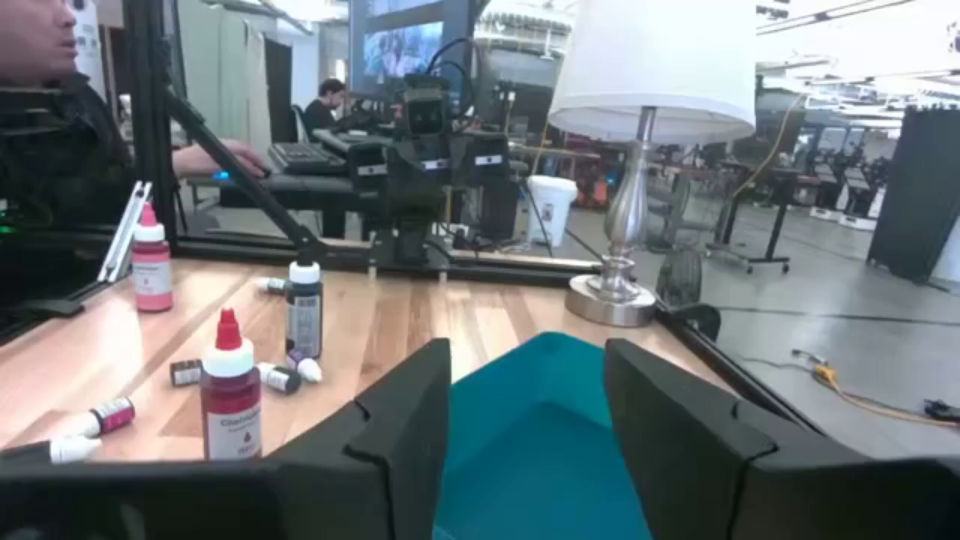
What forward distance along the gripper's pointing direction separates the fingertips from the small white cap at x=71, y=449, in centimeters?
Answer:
In the gripper's forward direction, the gap from the tips to the small white cap at x=71, y=449 measures 15.6 cm.
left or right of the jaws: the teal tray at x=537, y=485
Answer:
In this image, the teal tray at x=537, y=485 sits on the gripper's right.
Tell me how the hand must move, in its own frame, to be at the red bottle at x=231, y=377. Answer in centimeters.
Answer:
Measured from the fingertips in gripper coordinates, the red bottle at x=231, y=377 lies 16.1 cm left, 10.6 cm down and 15.5 cm forward.
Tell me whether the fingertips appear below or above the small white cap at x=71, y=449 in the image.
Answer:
In the image, the fingertips are above the small white cap at x=71, y=449.
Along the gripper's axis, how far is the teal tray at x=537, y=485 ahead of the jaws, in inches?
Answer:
The approach-axis offset between the TCP and the teal tray at x=537, y=485 is 7.1 in.
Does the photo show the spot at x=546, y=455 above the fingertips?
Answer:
No.
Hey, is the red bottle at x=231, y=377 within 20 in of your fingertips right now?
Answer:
yes
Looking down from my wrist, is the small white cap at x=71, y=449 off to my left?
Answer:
yes
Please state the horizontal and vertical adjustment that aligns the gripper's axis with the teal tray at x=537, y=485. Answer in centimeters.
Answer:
Aligning the claw with the teal tray at x=537, y=485 in the gripper's own frame takes 3.0 cm right and 21.3 cm down.
